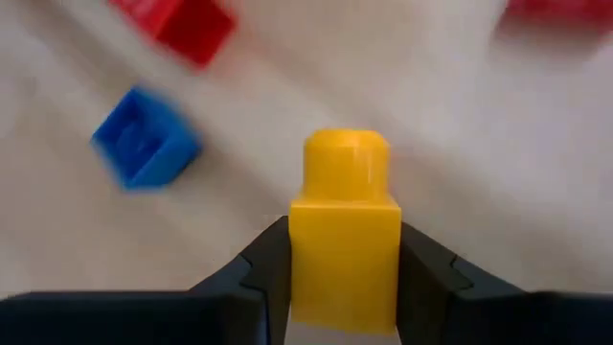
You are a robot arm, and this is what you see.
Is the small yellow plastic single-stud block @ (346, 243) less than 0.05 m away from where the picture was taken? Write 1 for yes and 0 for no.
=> 0
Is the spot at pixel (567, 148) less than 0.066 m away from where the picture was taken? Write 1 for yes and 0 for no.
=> 0
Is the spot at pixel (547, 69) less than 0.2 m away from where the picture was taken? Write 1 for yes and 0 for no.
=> 1
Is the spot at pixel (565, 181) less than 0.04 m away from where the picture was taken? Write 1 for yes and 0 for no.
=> 0
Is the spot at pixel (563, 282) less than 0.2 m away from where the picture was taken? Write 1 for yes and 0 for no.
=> 1
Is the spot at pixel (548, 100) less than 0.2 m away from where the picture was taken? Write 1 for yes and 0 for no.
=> 1
